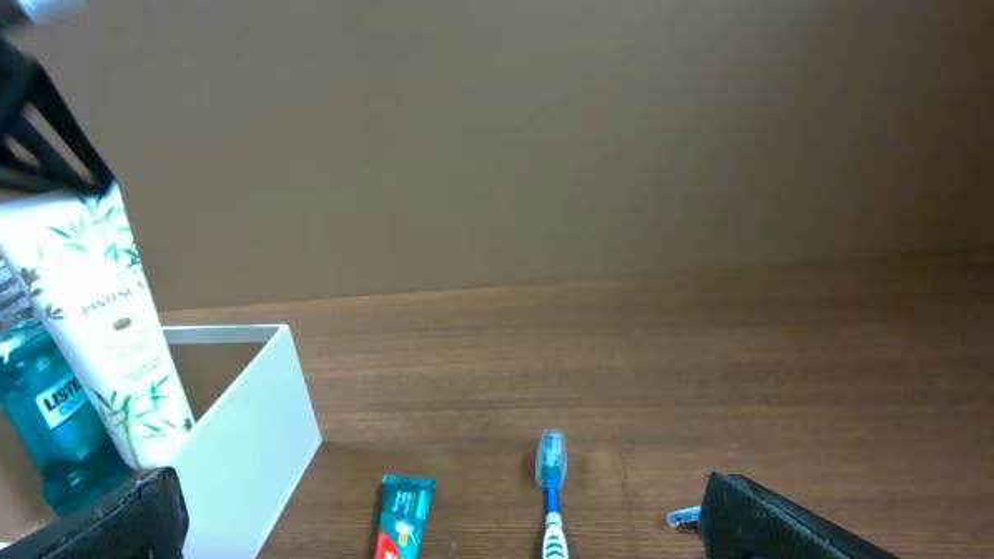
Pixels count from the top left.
end effector tip to the box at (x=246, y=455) distance	9.9 in
the blue toothbrush L-R distance from jaws	2.3 in right
forward reach from the fingertips to the blue toothbrush	8.0 in
the blue mouthwash bottle offset from gripper (L/R)	10.1 in left
